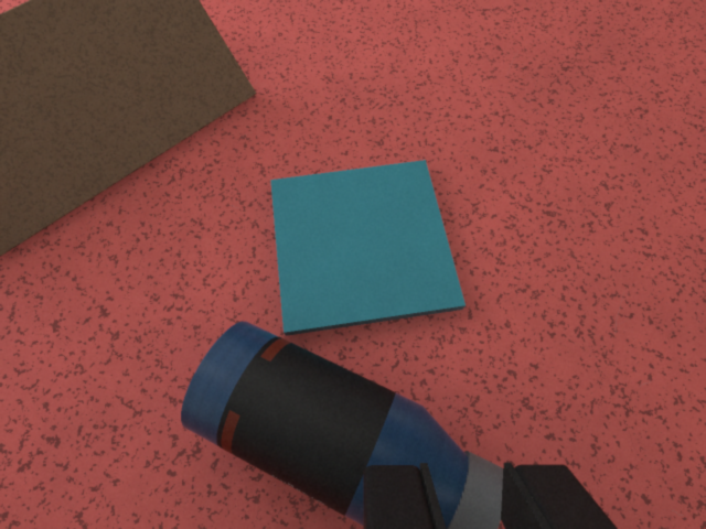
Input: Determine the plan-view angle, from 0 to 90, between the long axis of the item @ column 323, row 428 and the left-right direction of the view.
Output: 25 degrees.
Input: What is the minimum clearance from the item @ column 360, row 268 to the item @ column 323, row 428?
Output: 1 cm.
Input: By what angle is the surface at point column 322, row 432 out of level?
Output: 6 degrees.
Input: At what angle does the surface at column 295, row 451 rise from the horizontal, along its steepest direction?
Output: 29 degrees.
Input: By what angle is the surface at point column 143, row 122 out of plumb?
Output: 44 degrees.
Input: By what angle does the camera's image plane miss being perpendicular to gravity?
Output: 24 degrees.
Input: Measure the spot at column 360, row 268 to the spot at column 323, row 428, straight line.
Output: 8 cm.
